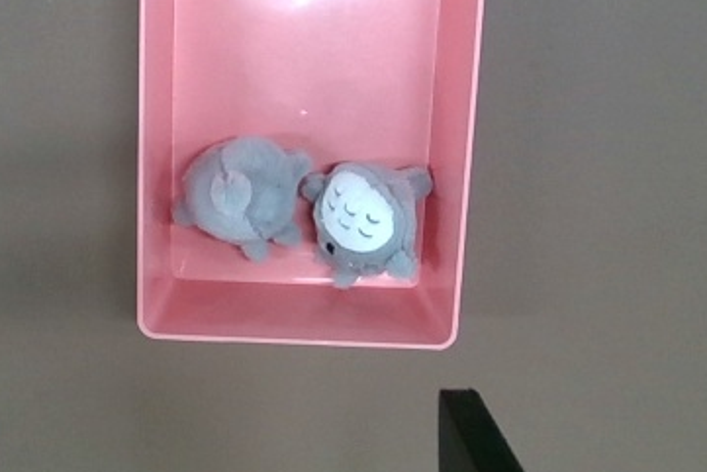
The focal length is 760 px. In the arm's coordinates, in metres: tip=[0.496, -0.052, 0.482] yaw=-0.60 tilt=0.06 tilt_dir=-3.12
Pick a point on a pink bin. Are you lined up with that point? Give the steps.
Pink bin: at (159, 126)
Going straight down, the gripper lands at: (273, 113)
Gap right in the image ≈ -0.089 m
Gap up in the image ≈ -0.003 m
Image right, in the arm's axes = (cos(yaw), sin(yaw)) = (cos(-0.60), sin(-0.60)) = (0.825, -0.565)
Image up, in the arm's axes = (-sin(yaw), cos(yaw)) = (0.565, 0.825)
Move = gap right × image right + gap up × image up = -0.089 × (0.825, -0.565) + (-0.003) × (0.565, 0.825) = (-0.075, 0.048) m
Goal = tip + move = (0.496, -0.052) + (-0.075, 0.048) = (0.421, -0.004) m
Distance to move = √((-0.075)² + 0.048²) = 0.089 m
Lined up (within 0.02 m)? 0.089 ≥ 0.02, so no
